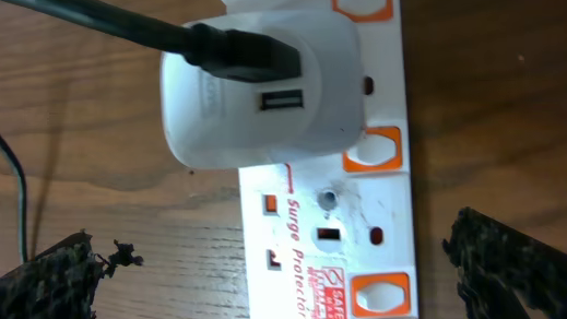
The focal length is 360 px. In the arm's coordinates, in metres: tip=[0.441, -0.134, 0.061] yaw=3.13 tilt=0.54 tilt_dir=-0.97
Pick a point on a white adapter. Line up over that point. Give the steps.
White adapter: at (238, 125)
Going straight down, the gripper lands at: (298, 213)
Offset right in the image ≈ -0.010 m
Offset up in the image ≈ 0.035 m
Image right, in the arm's axes = (cos(yaw), sin(yaw)) = (cos(3.13), sin(3.13)) = (-1.000, 0.012)
Image up, in the arm's axes = (-sin(yaw), cos(yaw)) = (-0.012, -1.000)
Move = offset right * image right + offset up * image up = -0.010 * (-1.000, 0.012) + 0.035 * (-0.012, -1.000) = (0.010, -0.035) m
Goal = tip + move = (0.441, -0.134) + (0.010, -0.035) = (0.451, -0.169) m
Length of the move = sqrt(0.010^2 + (-0.035)^2) = 0.036 m
Lined up before moving (within 0.02 m)? 0.036 >= 0.02, so no
